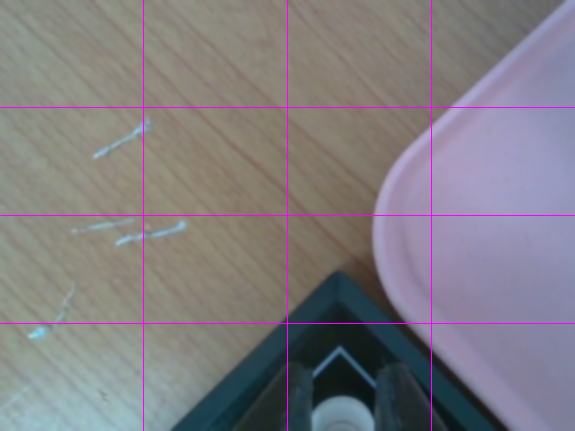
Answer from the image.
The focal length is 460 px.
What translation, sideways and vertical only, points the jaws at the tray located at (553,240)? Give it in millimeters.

Right: 61 mm; up: 10 mm.

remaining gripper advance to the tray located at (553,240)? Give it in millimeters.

Around 50 mm.

